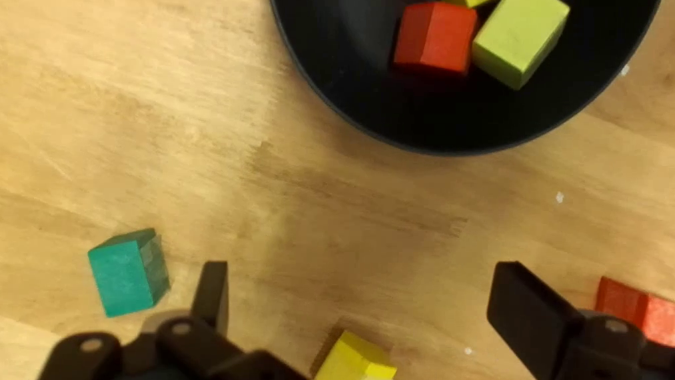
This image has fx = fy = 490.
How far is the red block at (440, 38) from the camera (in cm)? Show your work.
True span ≈ 3.5 cm
Endpoints: (399, 31), (470, 44)
Apparent span = √((470 - 399)² + (44 - 31)²) = 72 px
Depth = focal length × true span / apparent span = 490 × 3.5 / 72 = 23.8 cm
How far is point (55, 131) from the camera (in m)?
0.282
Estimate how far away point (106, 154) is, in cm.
28.4
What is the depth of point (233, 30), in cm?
27.2
